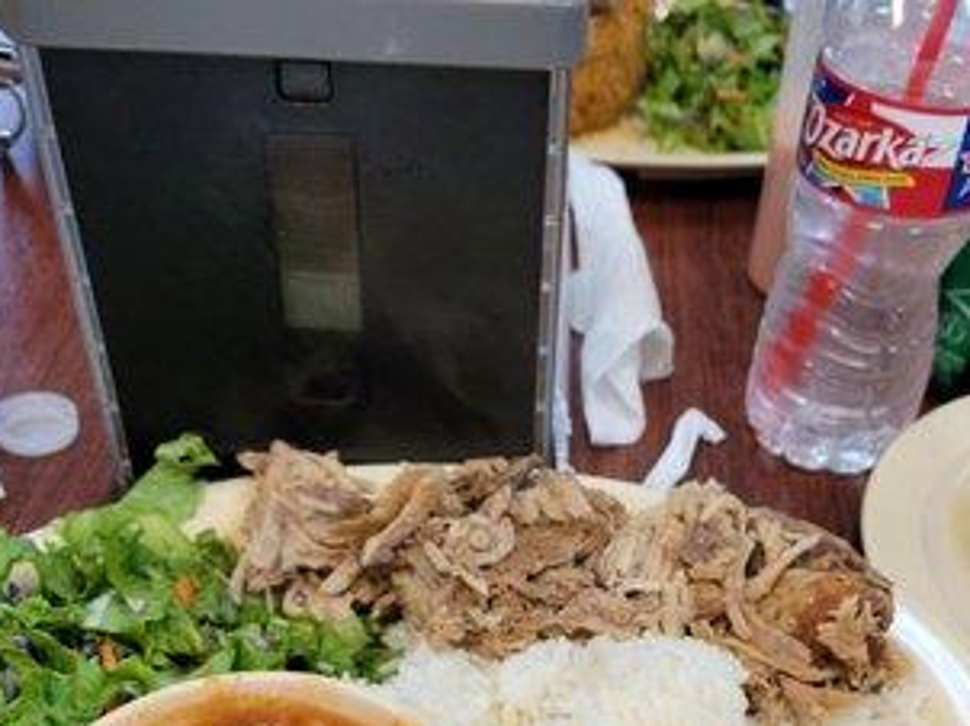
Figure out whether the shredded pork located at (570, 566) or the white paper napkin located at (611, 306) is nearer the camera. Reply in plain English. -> The shredded pork, by the look of it.
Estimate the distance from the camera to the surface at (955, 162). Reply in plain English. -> Somewhere near 59.3 centimeters.
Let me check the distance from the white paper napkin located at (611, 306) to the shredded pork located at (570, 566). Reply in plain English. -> About 15.1 centimeters.
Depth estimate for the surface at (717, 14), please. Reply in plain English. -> The surface at (717, 14) sits about 81.7 centimeters away.
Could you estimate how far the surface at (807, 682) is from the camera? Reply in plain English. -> Depth: 54.7 centimeters.
